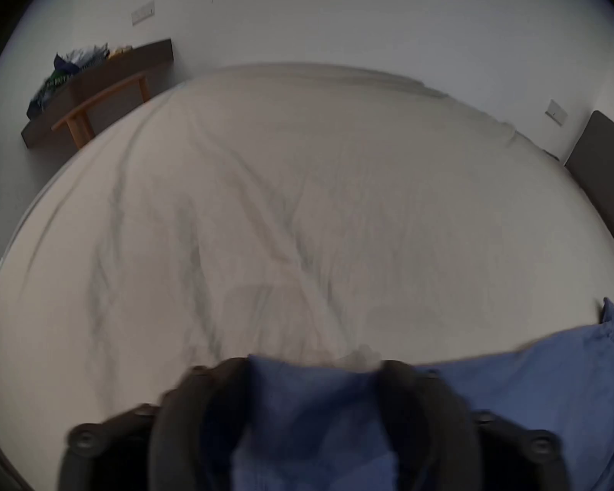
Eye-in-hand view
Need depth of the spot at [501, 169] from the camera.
28.9 cm
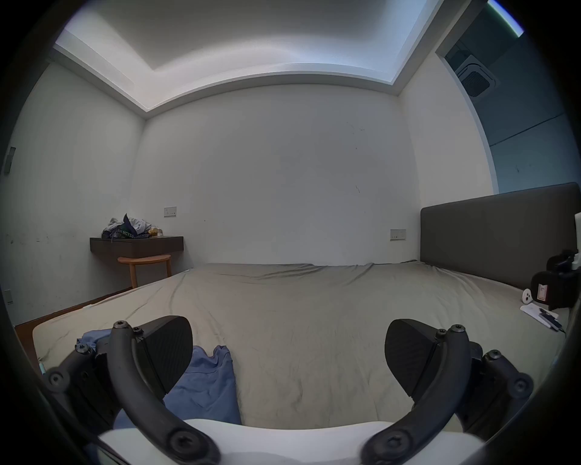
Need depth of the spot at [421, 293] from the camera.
64.3 cm
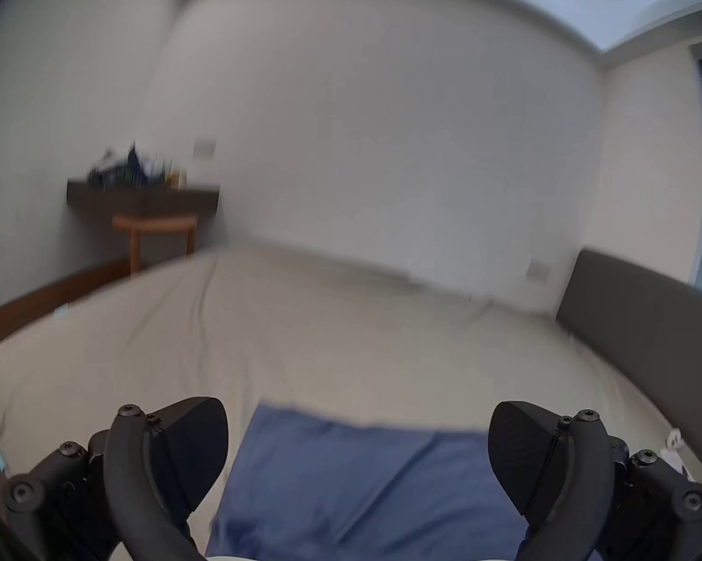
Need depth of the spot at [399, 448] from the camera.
37.8 cm
